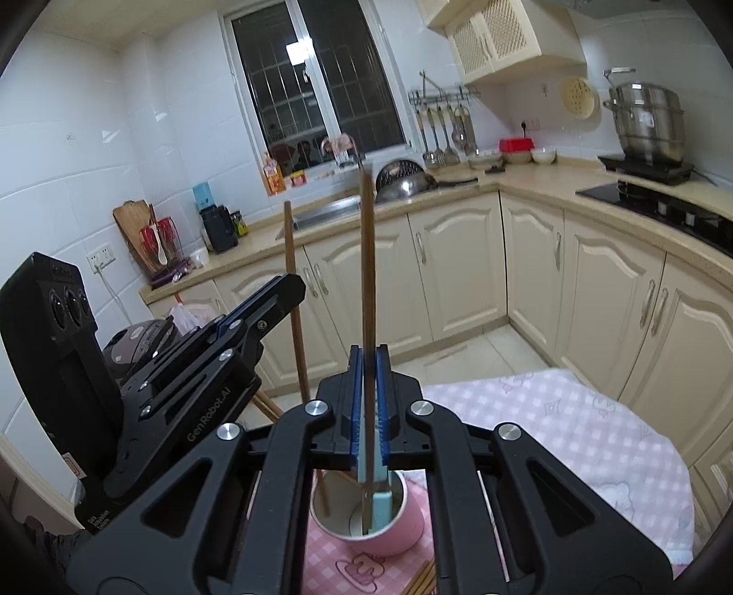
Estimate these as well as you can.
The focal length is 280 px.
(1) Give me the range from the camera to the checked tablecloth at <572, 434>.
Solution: 9.2 inches
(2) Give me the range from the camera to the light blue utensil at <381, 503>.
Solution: 7.3 inches
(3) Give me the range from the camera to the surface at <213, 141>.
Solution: 51.6 inches
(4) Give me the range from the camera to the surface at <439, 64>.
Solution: 51.6 inches
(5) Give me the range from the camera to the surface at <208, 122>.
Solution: 49.5 inches
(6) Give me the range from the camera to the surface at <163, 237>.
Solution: 44.3 inches
